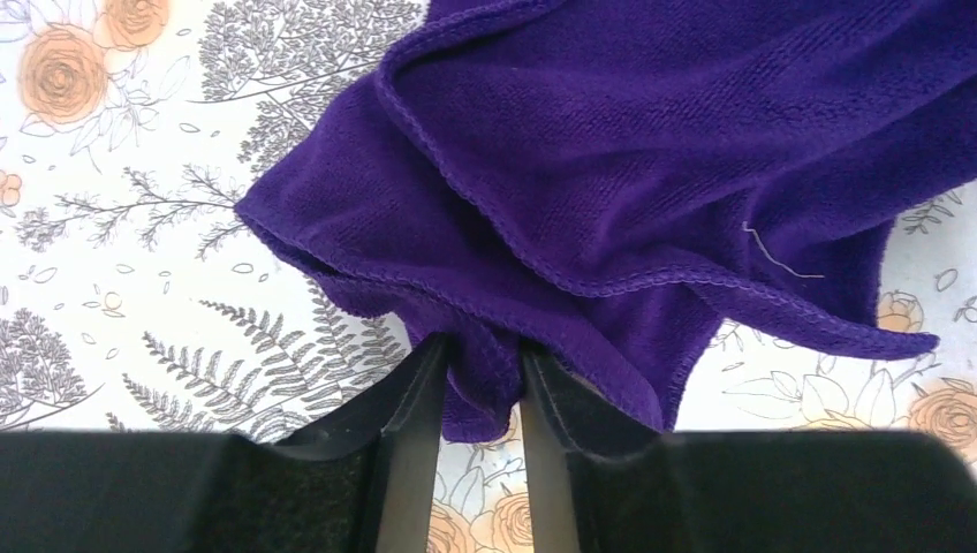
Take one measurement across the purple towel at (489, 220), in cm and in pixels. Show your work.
Physical size ≈ 18.9 cm
Edge pixels: (245, 220), (892, 220)
Size in pixels = 892 − 245 = 647 px
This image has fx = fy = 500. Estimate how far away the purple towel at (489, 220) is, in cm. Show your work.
Depth = focal length × physical size ÷ size in pixels = 500 × 18.9 ÷ 647 = 14.6 cm
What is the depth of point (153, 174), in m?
0.195
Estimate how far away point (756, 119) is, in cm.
12.3
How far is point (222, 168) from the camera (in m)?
0.191
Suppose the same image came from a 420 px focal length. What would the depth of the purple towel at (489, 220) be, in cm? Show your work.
Depth = focal length × physical size ÷ size in pixels = 420 × 18.9 ÷ 647 = 12.3 cm
